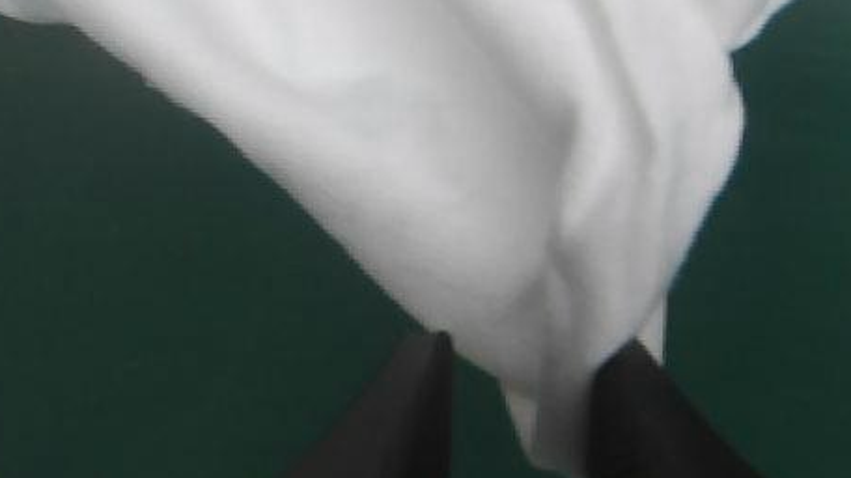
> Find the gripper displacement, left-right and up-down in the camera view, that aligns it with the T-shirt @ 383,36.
22 mm to the left, 38 mm up
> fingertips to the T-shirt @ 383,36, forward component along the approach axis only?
46 mm
